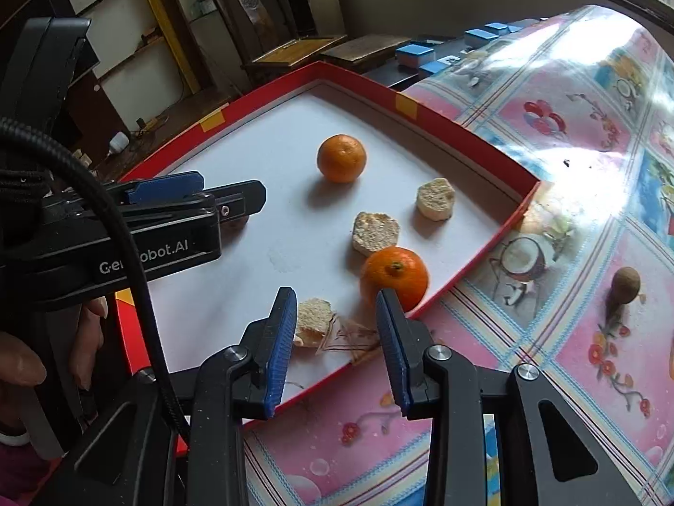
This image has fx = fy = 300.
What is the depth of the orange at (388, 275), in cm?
14.3
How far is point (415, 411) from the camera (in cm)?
6.4
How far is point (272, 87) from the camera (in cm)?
28.6
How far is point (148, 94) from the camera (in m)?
1.50
